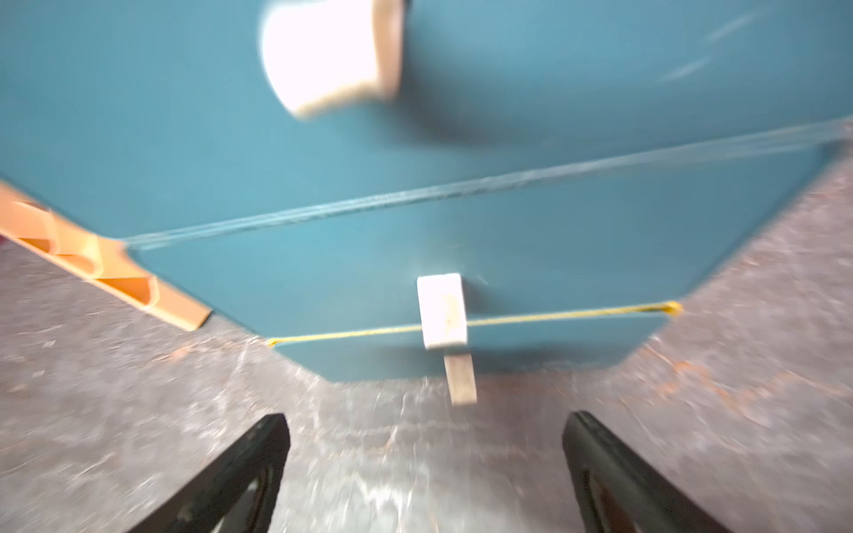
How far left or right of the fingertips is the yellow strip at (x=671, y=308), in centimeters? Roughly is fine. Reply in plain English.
Measured sideways from the fingers, the position of the yellow strip at (x=671, y=308) is 10cm right.
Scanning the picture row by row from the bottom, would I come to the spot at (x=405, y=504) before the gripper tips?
Yes.
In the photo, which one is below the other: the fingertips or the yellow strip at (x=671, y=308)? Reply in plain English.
In the photo, the fingertips are below the yellow strip at (x=671, y=308).
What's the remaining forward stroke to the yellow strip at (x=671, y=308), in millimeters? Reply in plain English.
The approach-axis offset between the TCP and the yellow strip at (x=671, y=308) is 37mm.
